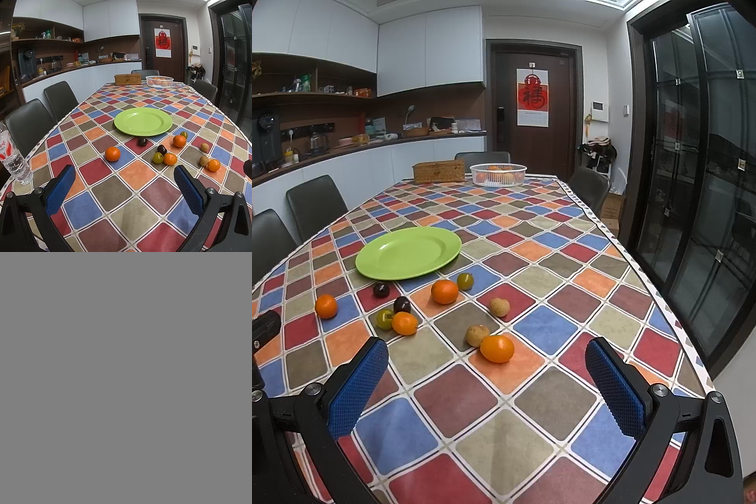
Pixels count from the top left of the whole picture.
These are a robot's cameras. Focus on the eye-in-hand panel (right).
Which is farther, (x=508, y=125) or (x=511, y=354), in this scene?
(x=508, y=125)

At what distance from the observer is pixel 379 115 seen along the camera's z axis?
2008mm

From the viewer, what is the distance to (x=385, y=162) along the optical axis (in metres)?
1.857

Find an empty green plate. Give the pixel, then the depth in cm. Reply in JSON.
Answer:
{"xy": [409, 252], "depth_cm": 46.9}

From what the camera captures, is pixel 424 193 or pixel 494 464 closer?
pixel 494 464

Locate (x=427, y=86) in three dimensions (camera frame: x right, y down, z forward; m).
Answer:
(-0.651, -1.507, 1.684)

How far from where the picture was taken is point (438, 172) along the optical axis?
3.597 feet

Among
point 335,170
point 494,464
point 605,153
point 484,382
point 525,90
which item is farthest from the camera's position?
point 525,90

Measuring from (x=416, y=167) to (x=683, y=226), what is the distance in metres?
1.667

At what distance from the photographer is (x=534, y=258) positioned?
46.7cm

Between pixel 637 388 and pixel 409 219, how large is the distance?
695mm

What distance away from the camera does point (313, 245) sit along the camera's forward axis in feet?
1.718

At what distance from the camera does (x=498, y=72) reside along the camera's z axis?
2.023m

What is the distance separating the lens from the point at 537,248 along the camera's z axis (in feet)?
1.657

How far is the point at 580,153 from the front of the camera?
2.271 meters

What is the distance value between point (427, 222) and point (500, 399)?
0.522 m

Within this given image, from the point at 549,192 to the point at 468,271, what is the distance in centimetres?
64.7

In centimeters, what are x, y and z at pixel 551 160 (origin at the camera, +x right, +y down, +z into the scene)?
(53.4, -102.1, 248.2)
